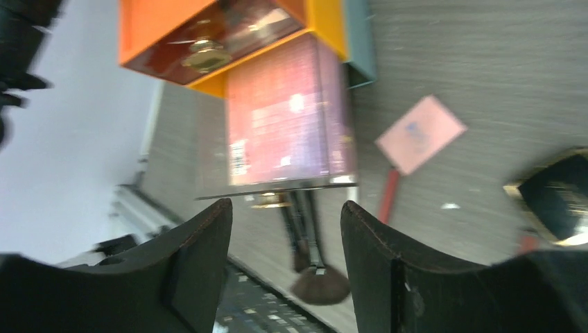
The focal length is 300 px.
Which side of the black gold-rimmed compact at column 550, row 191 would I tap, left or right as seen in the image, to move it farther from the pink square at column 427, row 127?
left

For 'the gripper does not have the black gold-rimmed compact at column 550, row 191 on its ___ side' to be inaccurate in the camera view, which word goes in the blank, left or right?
right

